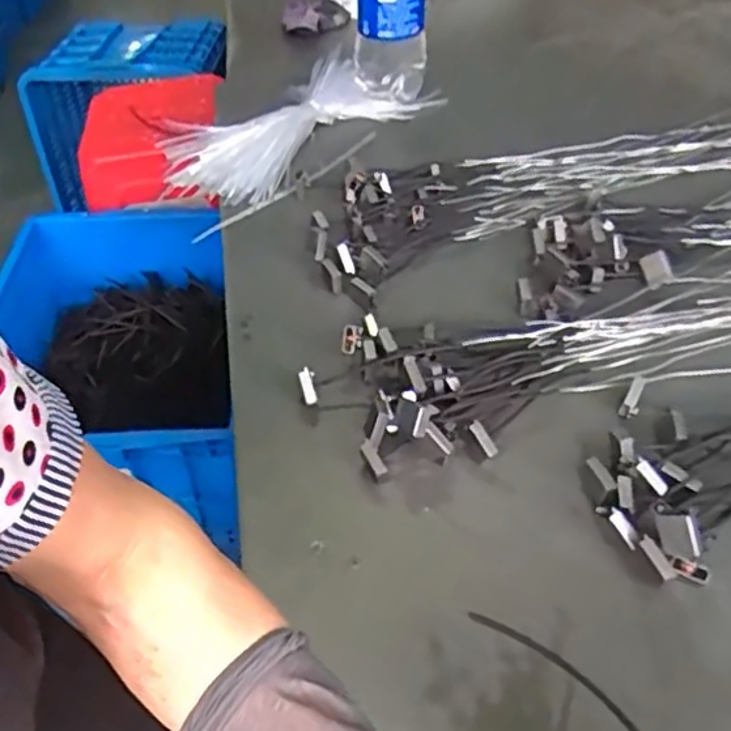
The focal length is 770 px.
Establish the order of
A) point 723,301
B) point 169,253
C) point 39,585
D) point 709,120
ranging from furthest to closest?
1. point 169,253
2. point 709,120
3. point 723,301
4. point 39,585

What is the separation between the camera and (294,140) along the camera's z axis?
106.9 cm

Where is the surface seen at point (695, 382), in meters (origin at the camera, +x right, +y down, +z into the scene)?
(0.312, 0.016, 0.757)

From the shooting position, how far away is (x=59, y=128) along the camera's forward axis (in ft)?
5.917

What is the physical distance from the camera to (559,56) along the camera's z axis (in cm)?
140.3

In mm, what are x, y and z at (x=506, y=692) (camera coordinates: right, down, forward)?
(101, 236, 564)

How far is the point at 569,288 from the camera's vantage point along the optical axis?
2.735 feet

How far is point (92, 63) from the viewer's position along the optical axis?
5.600 ft

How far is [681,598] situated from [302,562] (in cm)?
29.7

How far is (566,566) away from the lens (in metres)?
0.635

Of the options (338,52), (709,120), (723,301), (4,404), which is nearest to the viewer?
(4,404)

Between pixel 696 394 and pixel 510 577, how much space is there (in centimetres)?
26.6

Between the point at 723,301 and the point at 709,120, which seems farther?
the point at 709,120

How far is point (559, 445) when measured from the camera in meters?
0.705

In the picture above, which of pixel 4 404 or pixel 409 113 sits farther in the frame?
pixel 409 113

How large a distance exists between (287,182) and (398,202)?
0.156 metres

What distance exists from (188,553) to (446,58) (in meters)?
1.424

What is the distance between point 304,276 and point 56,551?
0.577m

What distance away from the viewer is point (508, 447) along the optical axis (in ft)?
2.305

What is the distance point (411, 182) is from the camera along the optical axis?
0.996 meters

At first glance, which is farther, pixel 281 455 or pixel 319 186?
pixel 319 186

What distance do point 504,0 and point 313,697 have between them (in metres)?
1.427

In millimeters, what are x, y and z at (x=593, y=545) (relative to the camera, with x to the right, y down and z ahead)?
(187, 149, 650)
